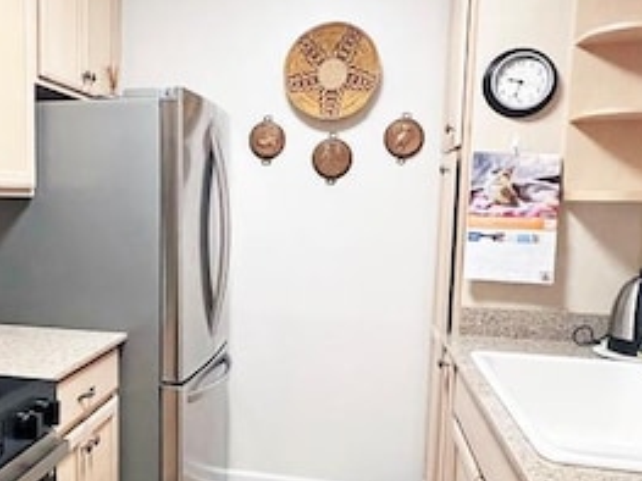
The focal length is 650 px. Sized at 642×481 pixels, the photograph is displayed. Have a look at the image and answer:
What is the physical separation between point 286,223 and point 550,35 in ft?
3.91

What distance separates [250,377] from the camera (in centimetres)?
291

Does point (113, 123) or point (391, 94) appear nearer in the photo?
point (113, 123)

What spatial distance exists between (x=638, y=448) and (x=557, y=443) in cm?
44

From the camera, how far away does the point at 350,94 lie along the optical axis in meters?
2.78

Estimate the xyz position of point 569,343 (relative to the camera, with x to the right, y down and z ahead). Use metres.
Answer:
(0.74, 0.33, 2.25)

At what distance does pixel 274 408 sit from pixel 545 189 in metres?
1.46

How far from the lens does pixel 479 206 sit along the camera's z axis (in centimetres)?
221

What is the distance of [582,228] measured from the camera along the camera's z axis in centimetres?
228

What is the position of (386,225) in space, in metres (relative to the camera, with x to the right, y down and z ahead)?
(0.24, -0.05, 2.84)

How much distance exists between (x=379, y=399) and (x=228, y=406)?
65cm

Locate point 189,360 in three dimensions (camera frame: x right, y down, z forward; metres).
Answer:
(-0.47, 0.41, 2.18)

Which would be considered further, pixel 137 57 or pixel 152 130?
pixel 137 57

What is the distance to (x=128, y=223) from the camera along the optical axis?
6.68 feet

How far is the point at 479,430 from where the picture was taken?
1.67m

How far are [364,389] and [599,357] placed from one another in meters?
1.06

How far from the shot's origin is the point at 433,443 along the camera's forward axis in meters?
2.61

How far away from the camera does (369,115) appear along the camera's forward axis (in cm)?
281

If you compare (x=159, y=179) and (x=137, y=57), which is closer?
(x=159, y=179)

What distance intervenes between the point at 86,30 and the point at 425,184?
1493 millimetres

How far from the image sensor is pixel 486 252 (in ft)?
7.27
